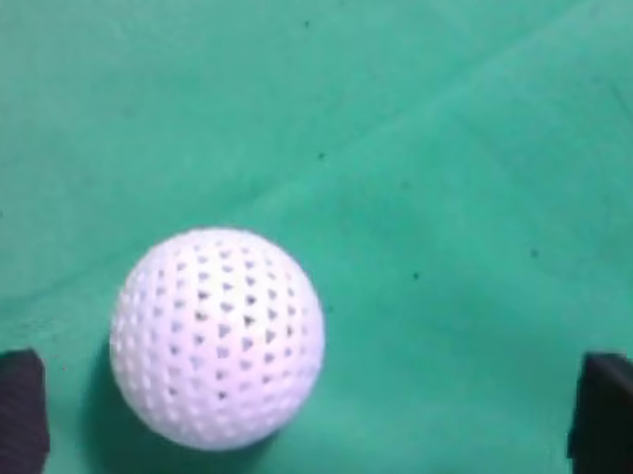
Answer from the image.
Please report the distance between the lens and the ball. (in centimeters) Round it. Tell me briefly.
Answer: About 13 cm from the camera.
left or right of the gripper, the ball? Tell me briefly.
Answer: Confirmed: left.
